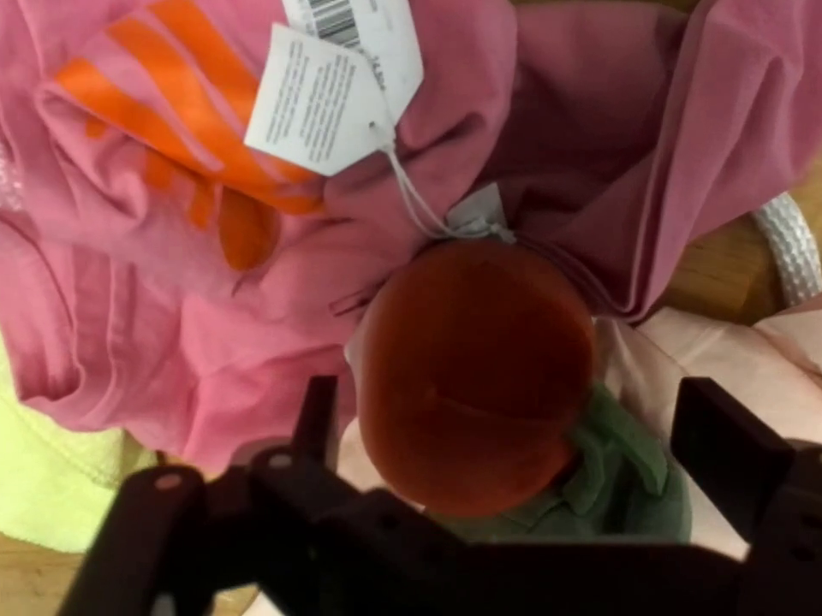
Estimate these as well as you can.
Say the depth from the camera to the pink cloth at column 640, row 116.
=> 20.4 cm
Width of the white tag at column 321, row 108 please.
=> 3.8 cm
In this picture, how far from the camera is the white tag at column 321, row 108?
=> 16.7 cm
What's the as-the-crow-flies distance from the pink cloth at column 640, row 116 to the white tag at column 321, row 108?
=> 10.6 cm
